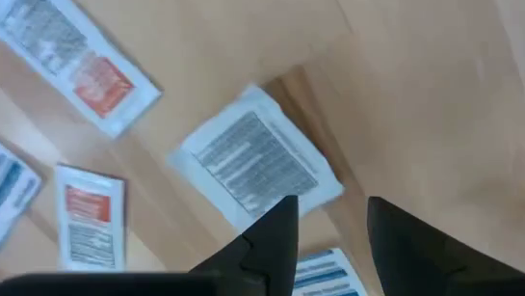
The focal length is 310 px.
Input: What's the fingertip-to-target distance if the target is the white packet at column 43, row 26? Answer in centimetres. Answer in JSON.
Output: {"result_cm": 12}
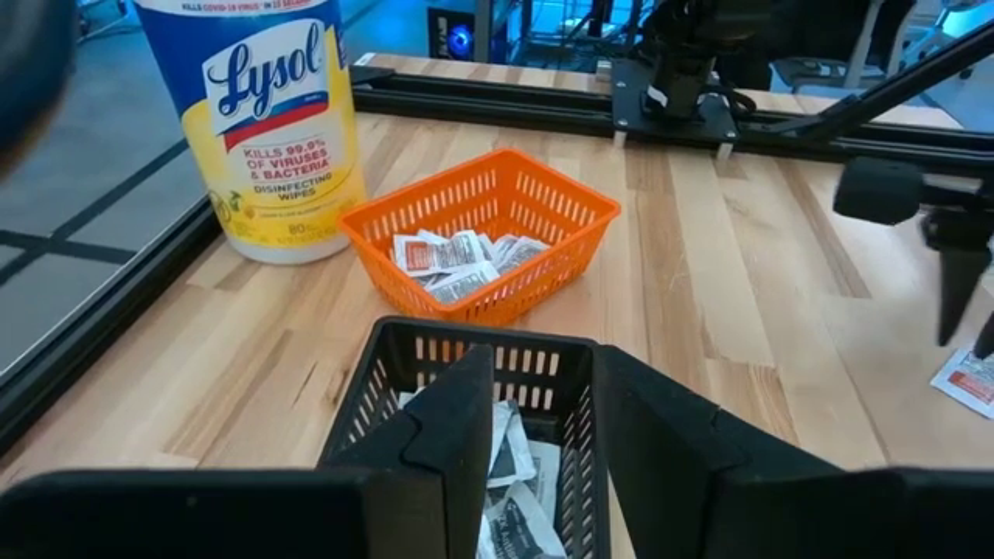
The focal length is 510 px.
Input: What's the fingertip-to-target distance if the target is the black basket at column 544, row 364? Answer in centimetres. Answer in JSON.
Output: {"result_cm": 15}
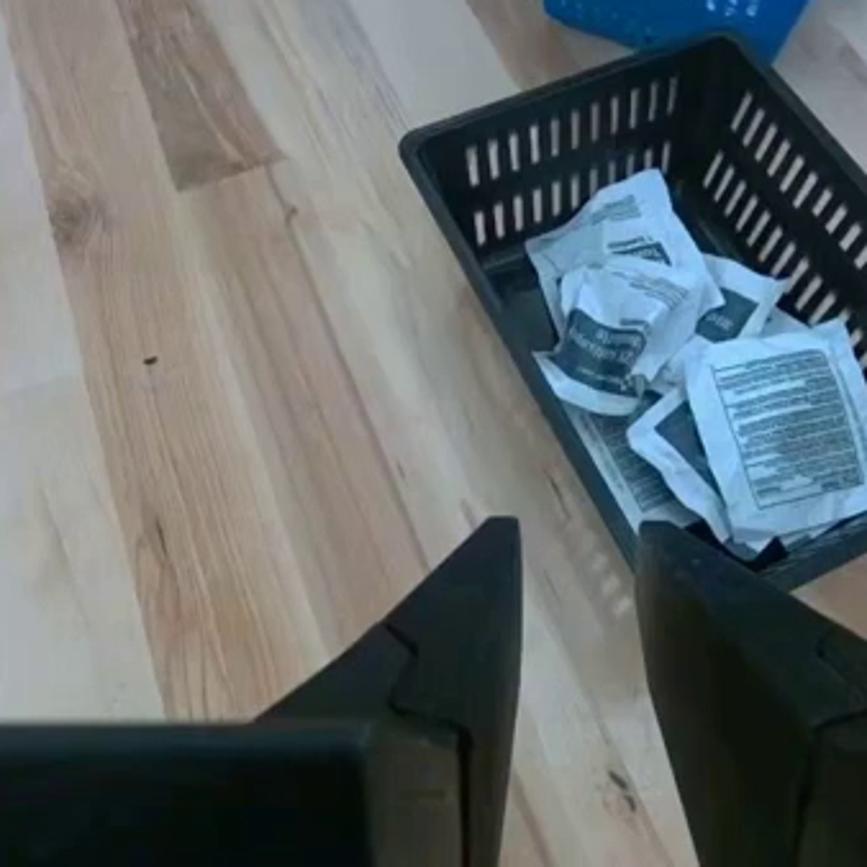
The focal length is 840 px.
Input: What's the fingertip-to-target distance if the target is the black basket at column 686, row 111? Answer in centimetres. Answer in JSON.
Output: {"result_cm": 20}
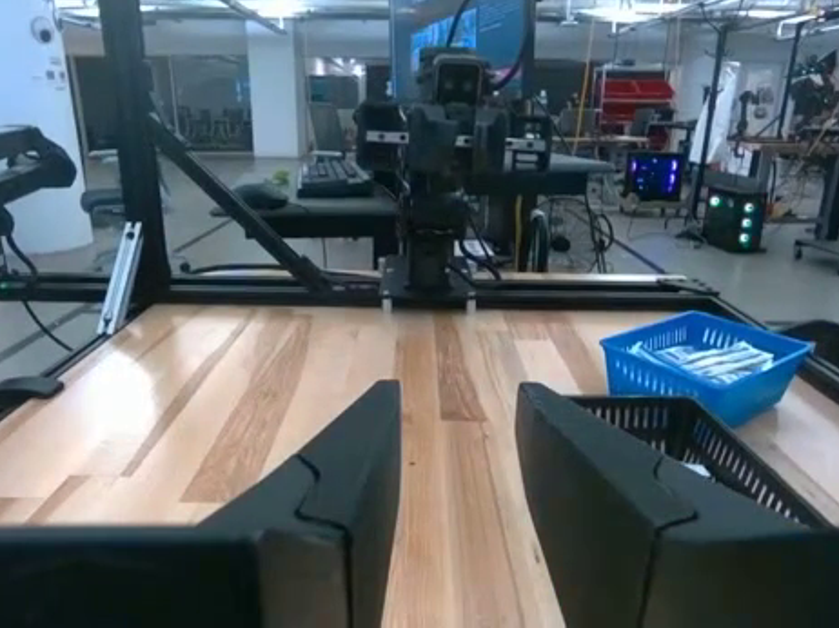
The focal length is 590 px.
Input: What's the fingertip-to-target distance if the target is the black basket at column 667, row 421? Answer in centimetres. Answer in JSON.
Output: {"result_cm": 36}
